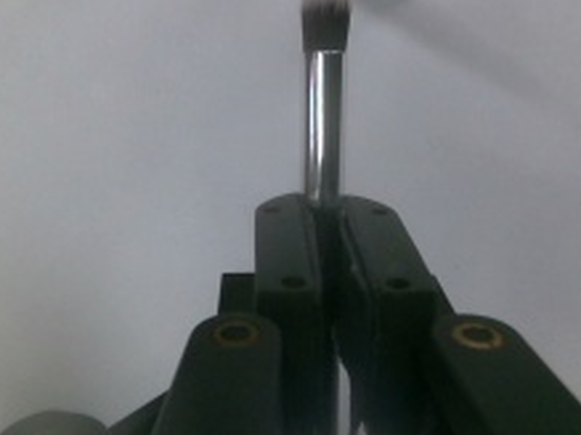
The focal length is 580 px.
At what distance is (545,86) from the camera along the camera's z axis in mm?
182

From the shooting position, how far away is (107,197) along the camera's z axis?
7.44 inches

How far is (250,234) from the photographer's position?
18.0 centimetres

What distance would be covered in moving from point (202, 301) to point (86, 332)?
3.8 cm

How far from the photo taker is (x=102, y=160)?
193 millimetres

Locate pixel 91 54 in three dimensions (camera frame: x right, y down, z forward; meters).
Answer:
(-0.072, -0.059, 0.205)

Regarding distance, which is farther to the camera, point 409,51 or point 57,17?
point 57,17

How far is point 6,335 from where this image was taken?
18.0 centimetres

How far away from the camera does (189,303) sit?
17.6 centimetres

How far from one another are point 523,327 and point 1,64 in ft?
0.65

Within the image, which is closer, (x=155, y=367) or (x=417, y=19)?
(x=155, y=367)

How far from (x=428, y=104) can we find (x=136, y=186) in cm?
9.8

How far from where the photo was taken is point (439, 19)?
193 millimetres

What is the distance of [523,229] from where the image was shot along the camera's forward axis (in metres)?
0.17

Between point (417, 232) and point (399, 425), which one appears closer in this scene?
point (399, 425)

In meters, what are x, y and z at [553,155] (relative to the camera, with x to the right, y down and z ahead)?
(0.079, -0.019, 0.176)

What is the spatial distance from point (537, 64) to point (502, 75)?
11 millimetres

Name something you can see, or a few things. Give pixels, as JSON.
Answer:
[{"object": "brush", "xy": [322, 102]}]
